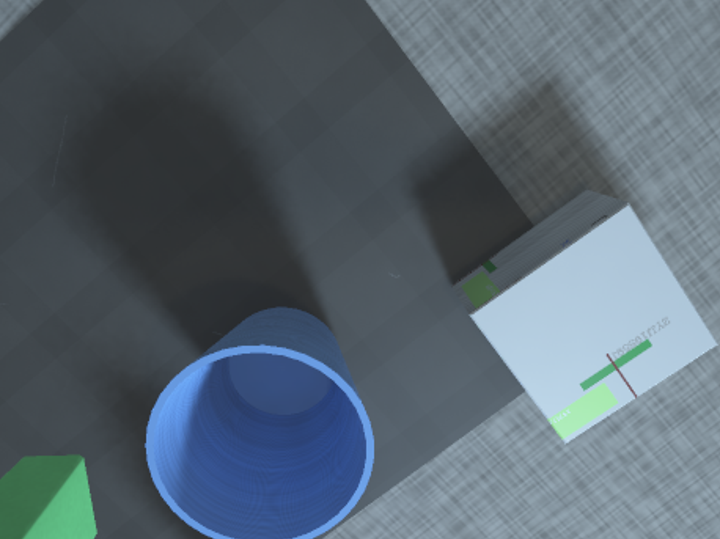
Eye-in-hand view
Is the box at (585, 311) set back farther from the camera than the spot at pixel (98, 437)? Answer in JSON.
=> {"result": false}
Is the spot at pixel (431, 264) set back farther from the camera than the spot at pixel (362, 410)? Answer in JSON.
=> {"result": true}
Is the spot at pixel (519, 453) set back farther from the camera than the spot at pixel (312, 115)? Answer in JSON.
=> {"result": true}
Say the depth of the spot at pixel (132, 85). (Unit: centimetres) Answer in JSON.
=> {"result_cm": 28.4}
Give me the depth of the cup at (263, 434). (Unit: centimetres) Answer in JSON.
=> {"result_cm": 30.5}
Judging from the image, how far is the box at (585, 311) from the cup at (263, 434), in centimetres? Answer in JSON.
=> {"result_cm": 16.5}
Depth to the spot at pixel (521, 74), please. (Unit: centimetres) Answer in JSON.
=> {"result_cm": 28.8}
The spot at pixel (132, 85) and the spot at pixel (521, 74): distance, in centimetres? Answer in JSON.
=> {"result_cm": 18.1}
